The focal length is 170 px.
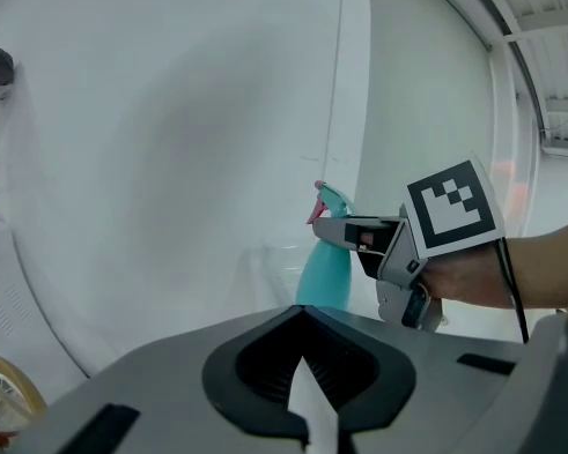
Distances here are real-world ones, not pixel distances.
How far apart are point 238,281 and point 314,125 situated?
405 millimetres

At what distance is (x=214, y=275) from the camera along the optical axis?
40.2cm

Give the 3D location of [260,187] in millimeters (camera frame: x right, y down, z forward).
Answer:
(-49, -83, 362)

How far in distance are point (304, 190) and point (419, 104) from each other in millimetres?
721

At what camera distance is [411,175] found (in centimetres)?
62.1

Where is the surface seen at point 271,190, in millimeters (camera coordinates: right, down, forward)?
(-28, -79, 369)

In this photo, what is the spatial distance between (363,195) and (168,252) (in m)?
0.63

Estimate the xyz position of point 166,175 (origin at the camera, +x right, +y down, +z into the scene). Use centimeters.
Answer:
(-23.9, -10.2, 31.2)

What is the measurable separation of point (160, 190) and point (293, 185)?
28.1 centimetres

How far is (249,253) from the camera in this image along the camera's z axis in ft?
1.32

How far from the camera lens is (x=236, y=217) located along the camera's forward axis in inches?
14.63

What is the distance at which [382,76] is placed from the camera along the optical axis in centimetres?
46.9

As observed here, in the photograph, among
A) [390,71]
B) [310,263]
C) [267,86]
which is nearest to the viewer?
[310,263]

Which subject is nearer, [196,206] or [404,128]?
[196,206]

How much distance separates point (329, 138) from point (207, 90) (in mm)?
276

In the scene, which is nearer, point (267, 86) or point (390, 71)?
point (267, 86)

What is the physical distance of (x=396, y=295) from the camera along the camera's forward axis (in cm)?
13.5

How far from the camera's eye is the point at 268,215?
0.39 metres

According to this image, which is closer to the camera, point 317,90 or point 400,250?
point 400,250

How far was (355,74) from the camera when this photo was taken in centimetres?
31.5

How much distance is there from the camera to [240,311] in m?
0.45

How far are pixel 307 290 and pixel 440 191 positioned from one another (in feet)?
0.67

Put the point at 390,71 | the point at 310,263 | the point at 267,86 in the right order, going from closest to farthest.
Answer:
the point at 310,263 → the point at 267,86 → the point at 390,71
